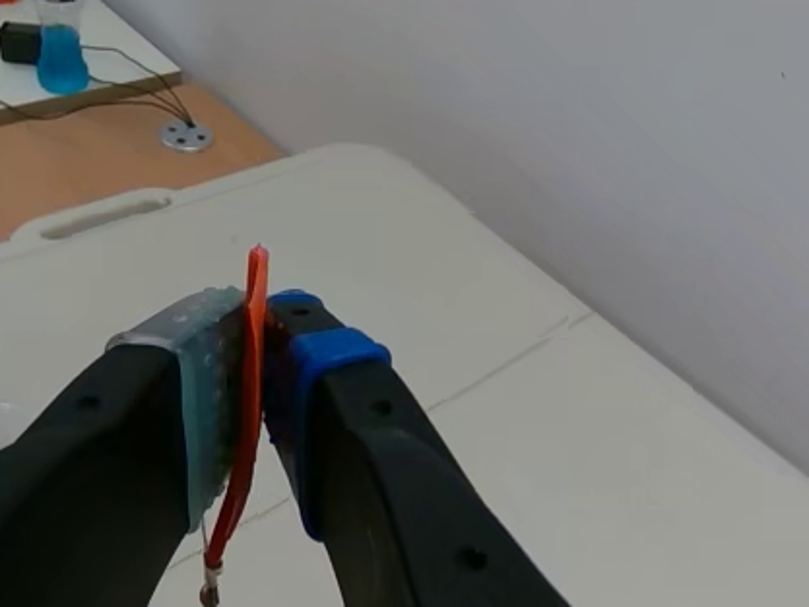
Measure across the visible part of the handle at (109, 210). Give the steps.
Actual size ≈ 12.7 cm
Opposite edges: (14, 240), (172, 191)
Apparent size = √((172 - 14)² + (240 - 191)²) = 165 px
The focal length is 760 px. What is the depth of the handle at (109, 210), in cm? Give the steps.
Distance from the camera = focal length · actual size / apparent size = 760 · 12.7 / 165 = 58.5 cm
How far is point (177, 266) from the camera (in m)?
0.544
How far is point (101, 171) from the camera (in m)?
0.953
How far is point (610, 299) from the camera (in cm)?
73.7
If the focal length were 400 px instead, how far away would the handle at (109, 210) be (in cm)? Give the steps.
Distance from the camera = focal length · actual size / apparent size = 400 · 12.7 / 165 = 30.8 cm
